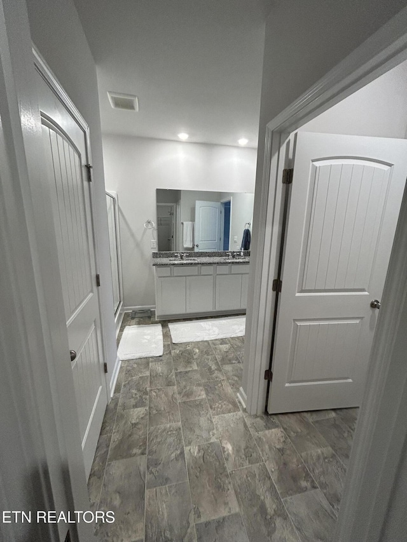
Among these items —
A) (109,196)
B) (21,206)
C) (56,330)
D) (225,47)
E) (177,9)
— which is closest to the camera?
(21,206)

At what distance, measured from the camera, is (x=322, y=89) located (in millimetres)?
884

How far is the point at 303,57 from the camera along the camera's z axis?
994 millimetres

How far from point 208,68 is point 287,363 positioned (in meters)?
2.32

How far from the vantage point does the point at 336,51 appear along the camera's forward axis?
817mm

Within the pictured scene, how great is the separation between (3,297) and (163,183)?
3236 millimetres

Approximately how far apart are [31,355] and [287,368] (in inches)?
62.6

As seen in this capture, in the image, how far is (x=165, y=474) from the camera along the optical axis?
1230 millimetres

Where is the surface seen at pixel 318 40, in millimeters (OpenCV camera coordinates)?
(490, -977, 899)

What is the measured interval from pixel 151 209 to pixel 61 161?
2343 millimetres

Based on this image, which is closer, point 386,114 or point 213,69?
point 386,114

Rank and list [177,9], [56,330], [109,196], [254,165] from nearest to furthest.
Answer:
[56,330] → [177,9] → [109,196] → [254,165]

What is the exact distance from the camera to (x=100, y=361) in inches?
60.6

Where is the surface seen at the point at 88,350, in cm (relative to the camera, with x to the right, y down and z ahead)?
(-70, 48, 128)

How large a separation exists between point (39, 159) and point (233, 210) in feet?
10.9

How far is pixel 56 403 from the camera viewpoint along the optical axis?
45 centimetres

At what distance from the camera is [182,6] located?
119 centimetres

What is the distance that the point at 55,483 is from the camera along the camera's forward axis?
0.43 meters

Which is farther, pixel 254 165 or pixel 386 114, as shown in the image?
pixel 254 165

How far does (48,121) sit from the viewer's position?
86 cm

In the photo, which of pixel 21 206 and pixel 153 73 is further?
pixel 153 73

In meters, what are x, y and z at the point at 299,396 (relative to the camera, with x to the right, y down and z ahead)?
(0.73, 0.96, 1.62)

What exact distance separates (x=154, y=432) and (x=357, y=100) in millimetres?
2548
